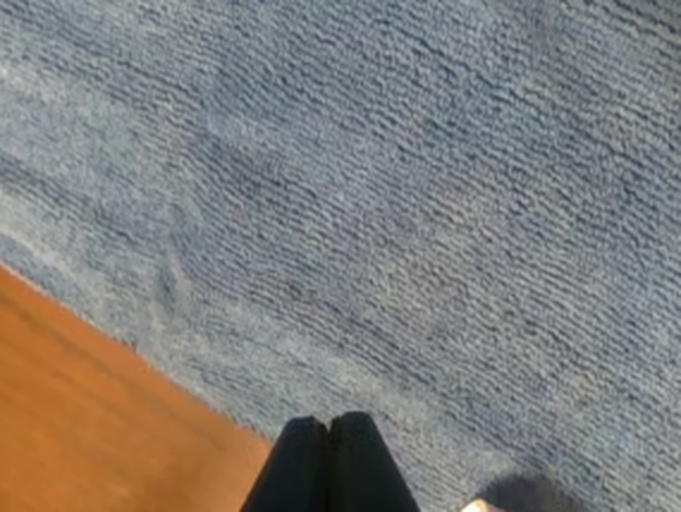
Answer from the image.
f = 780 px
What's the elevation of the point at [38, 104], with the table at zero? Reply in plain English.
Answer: The point at [38, 104] is 0.0 inches above the table.
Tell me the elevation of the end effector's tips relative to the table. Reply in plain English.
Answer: The tool tip's height over the table is 3.0 inches.
